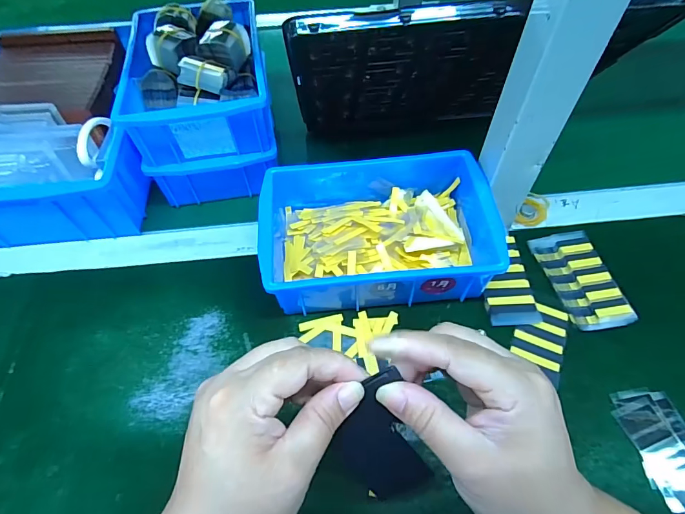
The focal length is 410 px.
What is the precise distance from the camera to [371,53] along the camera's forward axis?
327 millimetres

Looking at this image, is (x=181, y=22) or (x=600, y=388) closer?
(x=600, y=388)

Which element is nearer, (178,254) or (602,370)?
(602,370)

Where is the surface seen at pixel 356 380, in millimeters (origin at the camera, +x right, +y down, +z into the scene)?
(7, 63, 208)

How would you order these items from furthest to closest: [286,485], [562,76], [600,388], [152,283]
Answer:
[152,283]
[600,388]
[562,76]
[286,485]

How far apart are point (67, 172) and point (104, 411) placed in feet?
0.81

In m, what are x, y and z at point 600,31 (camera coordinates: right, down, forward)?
(0.160, -0.140, 0.253)

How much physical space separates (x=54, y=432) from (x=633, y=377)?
0.47 metres

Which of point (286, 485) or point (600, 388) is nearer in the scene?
point (286, 485)

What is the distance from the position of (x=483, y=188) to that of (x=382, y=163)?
99 mm

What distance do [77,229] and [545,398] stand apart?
43.2cm

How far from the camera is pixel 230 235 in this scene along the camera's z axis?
42.7 centimetres

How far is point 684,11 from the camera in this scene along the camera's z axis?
293mm

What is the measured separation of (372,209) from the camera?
1.336 feet

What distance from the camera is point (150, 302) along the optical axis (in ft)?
1.25

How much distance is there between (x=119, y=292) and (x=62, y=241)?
0.331ft

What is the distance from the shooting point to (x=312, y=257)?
1.227ft

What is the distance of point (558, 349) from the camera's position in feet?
1.13

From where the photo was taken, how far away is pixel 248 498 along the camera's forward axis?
0.17 m

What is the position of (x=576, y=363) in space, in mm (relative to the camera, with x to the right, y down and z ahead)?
(195, 89, 338)

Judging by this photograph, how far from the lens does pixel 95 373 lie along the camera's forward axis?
13.55 inches

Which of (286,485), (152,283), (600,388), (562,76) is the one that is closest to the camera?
(286,485)

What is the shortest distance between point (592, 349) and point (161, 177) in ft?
1.42
